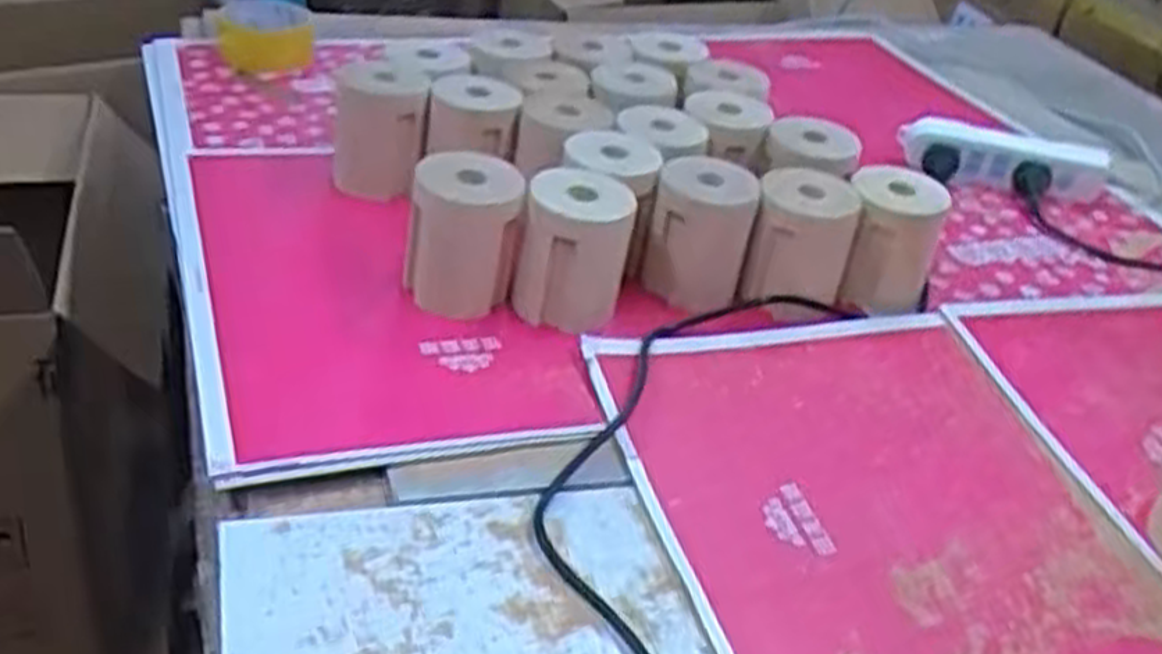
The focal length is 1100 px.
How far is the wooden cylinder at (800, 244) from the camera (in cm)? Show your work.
Endpoints: (816, 169), (785, 321)
Actual span: about 12.1 cm
Span in the image = sqrt((816 - 785)^2 + (321 - 169)^2) = 155 px
Depth = focal length * actual span / span in the image = 1100 * 12.1 / 155 = 85.9 cm
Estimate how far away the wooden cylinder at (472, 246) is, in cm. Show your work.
Endpoints: (464, 151), (464, 320)
Actual span: about 12.5 cm
Span in the image = 320 - 151 = 169 px
Depth = focal length * actual span / span in the image = 1100 * 12.5 / 169 = 81.4 cm
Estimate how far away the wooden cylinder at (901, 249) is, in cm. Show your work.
Endpoints: (891, 165), (891, 315)
Actual span: about 12.0 cm
Span in the image = 315 - 165 = 150 px
Depth = focal length * actual span / span in the image = 1100 * 12.0 / 150 = 88.0 cm
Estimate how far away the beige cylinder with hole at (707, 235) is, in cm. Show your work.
Endpoints: (718, 158), (685, 313)
Actual span: about 12.4 cm
Span in the image = sqrt((718 - 685)^2 + (313 - 158)^2) = 158 px
Depth = focal length * actual span / span in the image = 1100 * 12.4 / 158 = 86.3 cm
